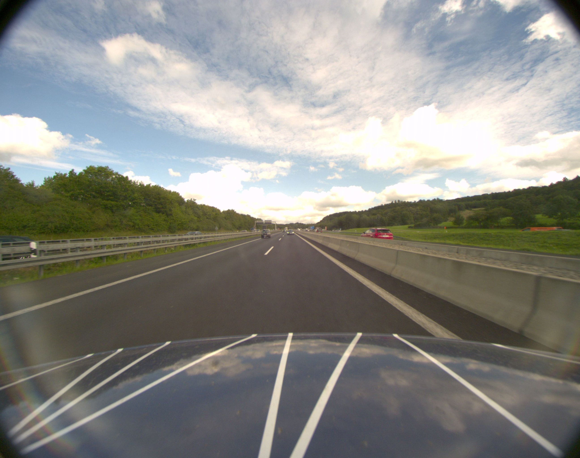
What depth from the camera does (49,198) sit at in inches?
1230

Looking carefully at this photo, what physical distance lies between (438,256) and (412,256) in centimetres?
101

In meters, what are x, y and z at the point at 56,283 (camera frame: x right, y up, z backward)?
(-8.26, -1.84, -7.18)

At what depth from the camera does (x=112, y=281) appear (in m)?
7.17

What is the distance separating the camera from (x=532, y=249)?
51.4 ft

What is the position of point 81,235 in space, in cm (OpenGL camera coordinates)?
(-3088, -59, -2995)

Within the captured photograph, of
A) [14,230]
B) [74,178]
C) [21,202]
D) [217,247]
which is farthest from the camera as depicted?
[74,178]

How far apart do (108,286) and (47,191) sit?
164 ft

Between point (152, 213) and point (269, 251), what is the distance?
46.2 metres

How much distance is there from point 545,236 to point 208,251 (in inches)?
1265

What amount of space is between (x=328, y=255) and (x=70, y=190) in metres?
47.6

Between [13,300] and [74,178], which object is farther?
[74,178]

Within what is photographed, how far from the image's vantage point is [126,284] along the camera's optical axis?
6.70m

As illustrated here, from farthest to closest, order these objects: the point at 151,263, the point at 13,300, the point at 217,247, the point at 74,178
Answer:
1. the point at 74,178
2. the point at 217,247
3. the point at 151,263
4. the point at 13,300

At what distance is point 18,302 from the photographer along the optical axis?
5162 millimetres

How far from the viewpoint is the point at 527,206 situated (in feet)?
234

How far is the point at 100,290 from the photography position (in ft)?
20.1

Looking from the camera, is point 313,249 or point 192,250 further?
point 192,250

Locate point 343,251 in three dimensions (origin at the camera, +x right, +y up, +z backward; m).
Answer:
(3.08, -1.21, -11.95)

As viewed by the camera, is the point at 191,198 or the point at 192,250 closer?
the point at 192,250

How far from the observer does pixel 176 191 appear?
65.9 m

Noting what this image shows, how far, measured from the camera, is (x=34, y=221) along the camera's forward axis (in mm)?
26217

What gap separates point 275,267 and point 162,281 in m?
4.22
